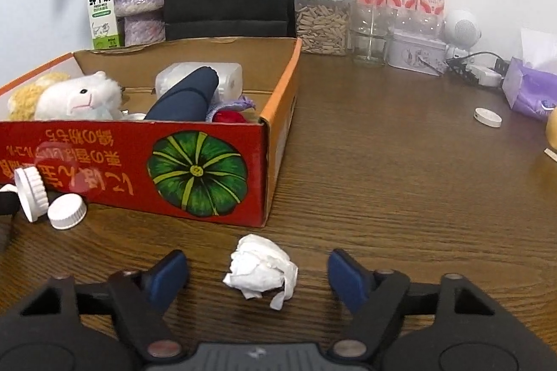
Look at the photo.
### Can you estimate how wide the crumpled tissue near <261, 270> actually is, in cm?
3.4 cm

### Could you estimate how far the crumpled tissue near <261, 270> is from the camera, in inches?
5.6 in

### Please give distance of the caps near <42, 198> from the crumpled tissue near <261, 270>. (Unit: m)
0.165 m

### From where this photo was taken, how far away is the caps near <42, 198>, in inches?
7.4 in

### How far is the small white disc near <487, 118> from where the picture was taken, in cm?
32.1 cm

